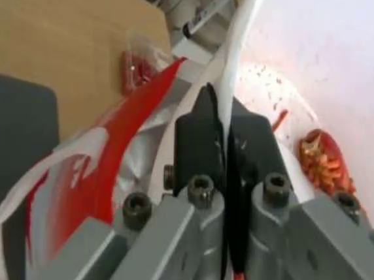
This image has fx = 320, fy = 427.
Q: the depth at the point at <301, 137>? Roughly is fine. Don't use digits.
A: twenty-three centimetres
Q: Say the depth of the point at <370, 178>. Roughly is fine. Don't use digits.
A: twenty-three centimetres
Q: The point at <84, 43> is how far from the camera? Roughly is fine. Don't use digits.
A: sixty-one centimetres
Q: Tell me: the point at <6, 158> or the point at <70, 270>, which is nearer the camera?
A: the point at <70, 270>
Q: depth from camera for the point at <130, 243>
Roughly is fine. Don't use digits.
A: nine centimetres
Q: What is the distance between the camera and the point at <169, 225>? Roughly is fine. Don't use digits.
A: eight centimetres
